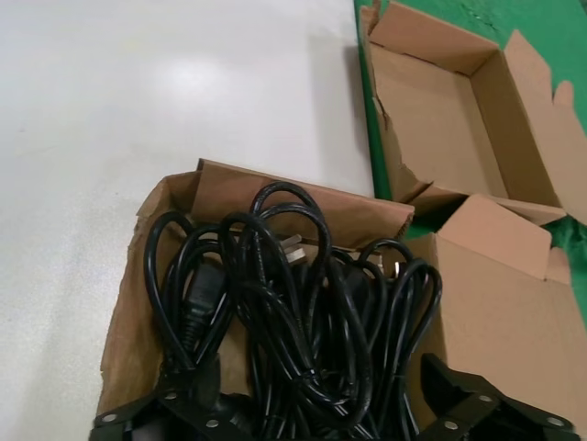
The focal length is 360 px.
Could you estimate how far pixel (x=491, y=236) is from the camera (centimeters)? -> 33.9 centimeters
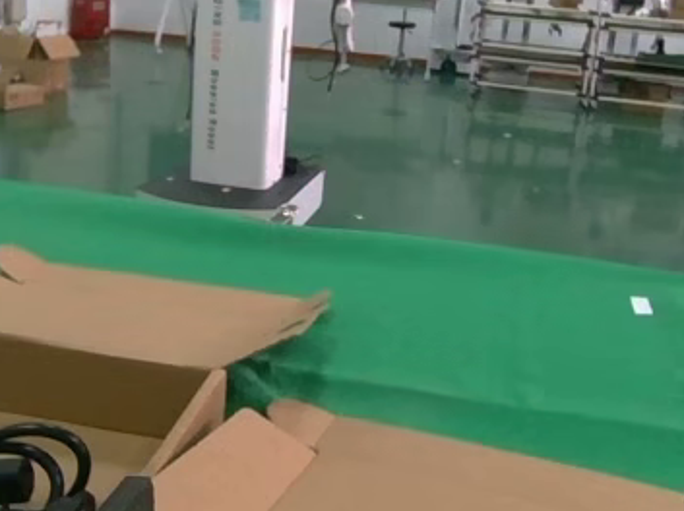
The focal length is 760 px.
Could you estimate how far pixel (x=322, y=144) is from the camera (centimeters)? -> 434.5 centimeters
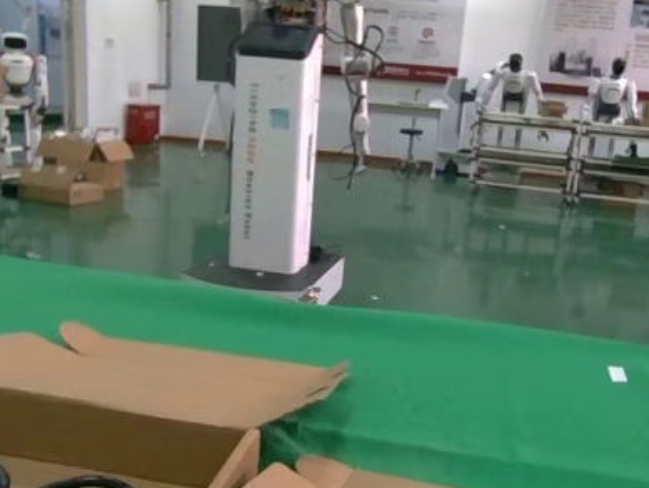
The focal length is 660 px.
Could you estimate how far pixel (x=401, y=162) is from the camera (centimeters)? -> 668.0 centimeters
